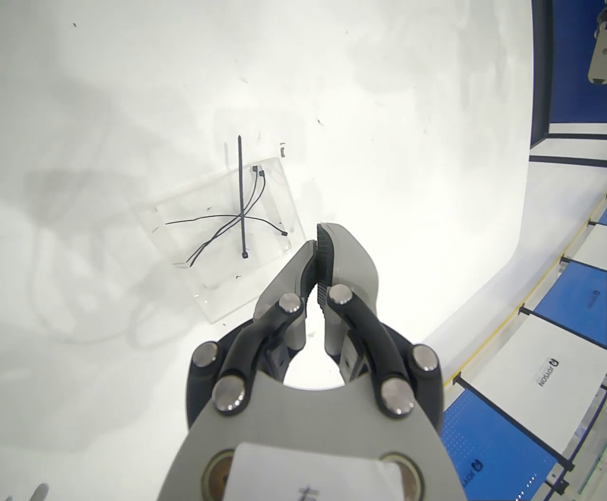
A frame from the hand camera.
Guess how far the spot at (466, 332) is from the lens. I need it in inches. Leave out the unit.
91.8
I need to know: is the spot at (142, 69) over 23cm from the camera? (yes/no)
No
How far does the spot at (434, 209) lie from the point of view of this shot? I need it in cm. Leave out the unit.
31.3
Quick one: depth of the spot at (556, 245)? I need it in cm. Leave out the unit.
313.3
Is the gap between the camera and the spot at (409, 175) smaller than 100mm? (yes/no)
No
